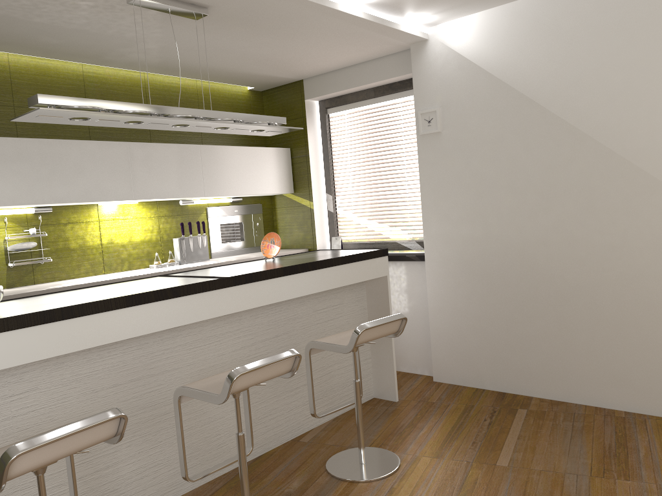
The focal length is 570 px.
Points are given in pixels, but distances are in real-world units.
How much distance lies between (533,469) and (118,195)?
3247 millimetres

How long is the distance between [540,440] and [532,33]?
8.57ft

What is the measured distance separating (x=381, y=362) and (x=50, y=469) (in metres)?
2.37

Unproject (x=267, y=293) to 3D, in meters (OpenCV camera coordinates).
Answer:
(-0.36, 0.26, 3.25)

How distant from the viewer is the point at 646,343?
3577mm

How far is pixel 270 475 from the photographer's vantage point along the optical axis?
3.19m

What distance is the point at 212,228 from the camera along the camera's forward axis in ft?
17.0

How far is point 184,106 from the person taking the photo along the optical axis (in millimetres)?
5005

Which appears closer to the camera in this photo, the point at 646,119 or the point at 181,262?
the point at 646,119

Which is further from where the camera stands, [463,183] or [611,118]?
[463,183]

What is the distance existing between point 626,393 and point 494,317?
0.97 metres

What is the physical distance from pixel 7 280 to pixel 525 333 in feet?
11.8

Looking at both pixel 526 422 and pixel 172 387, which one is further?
pixel 526 422

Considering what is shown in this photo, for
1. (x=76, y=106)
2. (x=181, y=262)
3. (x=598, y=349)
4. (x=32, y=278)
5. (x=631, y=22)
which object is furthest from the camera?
(x=181, y=262)

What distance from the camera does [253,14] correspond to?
11.4ft

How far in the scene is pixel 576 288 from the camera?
3.82 metres

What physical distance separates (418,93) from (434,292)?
5.11 feet

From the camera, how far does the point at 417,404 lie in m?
4.12

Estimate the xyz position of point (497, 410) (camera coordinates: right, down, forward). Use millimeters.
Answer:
(1129, 1102, 3887)

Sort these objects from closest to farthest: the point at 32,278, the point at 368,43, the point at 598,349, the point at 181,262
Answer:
1. the point at 598,349
2. the point at 32,278
3. the point at 368,43
4. the point at 181,262

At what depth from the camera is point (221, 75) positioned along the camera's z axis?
492 cm

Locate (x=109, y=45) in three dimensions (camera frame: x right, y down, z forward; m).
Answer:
(-1.49, -1.37, 3.87)

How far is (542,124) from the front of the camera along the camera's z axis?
385cm
